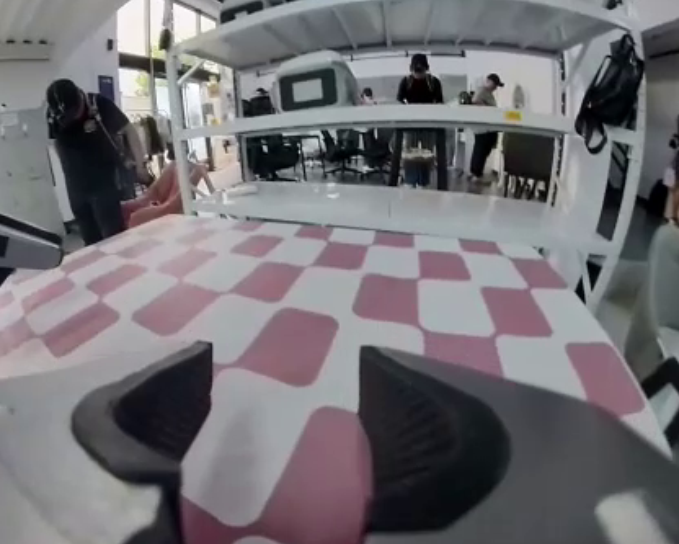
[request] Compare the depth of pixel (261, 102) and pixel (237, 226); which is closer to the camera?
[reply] pixel (237, 226)
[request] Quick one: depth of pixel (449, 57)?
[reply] about 5.0 m
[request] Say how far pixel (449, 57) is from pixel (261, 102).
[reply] about 6.0 m
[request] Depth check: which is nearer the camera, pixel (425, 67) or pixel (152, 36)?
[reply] pixel (425, 67)
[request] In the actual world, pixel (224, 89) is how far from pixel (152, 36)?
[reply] about 5.4 m
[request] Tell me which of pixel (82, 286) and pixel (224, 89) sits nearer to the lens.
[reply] pixel (82, 286)
